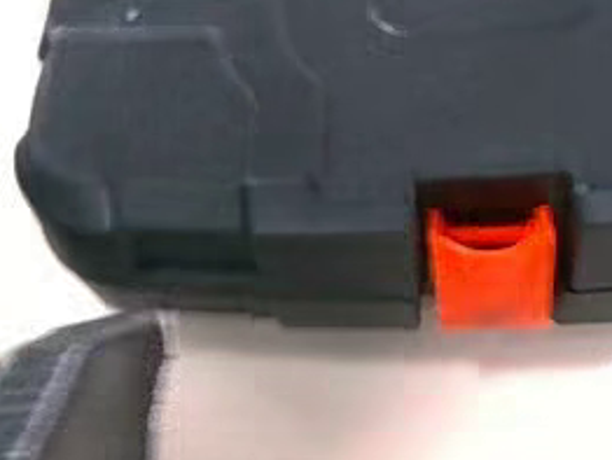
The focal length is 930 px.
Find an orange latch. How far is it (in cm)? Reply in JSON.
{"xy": [489, 267], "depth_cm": 20.0}
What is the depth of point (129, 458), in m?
0.09
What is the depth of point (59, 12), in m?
0.23
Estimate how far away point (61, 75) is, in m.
0.22
